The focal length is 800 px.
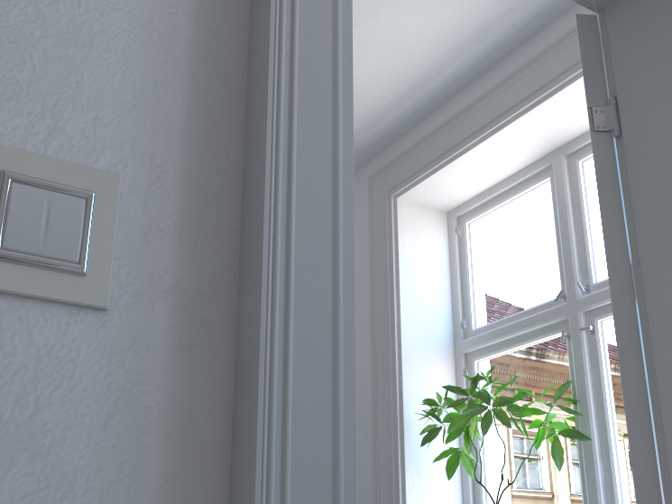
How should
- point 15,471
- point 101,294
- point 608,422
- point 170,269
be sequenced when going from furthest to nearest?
point 608,422
point 170,269
point 101,294
point 15,471

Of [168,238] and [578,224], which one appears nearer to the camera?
[168,238]

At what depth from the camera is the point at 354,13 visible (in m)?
2.94

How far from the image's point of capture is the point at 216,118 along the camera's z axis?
2.64 ft

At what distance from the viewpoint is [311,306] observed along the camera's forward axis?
2.40 ft

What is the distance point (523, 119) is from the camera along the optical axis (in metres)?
3.07

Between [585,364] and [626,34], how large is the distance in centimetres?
163

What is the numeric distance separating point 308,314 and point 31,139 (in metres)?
0.29

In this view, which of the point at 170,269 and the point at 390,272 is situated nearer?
the point at 170,269

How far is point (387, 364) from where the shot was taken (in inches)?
135

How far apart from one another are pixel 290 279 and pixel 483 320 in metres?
2.88

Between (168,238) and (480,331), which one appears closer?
(168,238)

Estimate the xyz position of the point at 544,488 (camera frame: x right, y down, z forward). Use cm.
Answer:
(79, 90, 301)

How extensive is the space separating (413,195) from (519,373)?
0.93m

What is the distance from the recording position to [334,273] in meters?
0.76

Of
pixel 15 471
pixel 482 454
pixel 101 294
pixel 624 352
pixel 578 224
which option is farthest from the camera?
pixel 482 454

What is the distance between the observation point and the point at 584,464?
2.82 metres

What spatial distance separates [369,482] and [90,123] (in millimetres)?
2884

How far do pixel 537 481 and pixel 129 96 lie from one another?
2693mm

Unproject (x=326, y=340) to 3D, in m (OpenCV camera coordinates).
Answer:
(-0.01, 0.08, 0.73)

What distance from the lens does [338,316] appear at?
2.43 feet

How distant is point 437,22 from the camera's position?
2.99 m

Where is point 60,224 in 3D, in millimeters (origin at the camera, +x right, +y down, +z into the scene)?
(-230, -23, 666)
